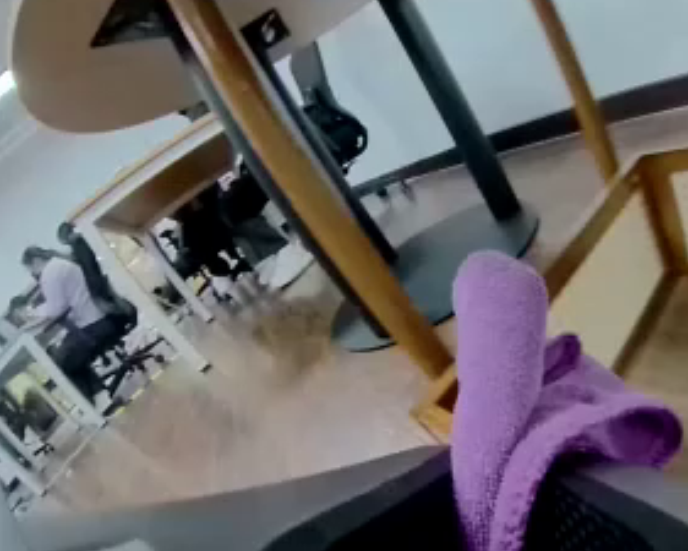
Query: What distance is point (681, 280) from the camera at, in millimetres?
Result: 259
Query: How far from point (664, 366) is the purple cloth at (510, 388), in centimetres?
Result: 25.6
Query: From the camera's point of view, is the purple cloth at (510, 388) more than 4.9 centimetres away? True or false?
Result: true
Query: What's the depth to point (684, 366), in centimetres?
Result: 20.4
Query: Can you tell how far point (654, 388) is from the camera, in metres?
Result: 0.213
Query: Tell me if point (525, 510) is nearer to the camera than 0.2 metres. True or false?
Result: true
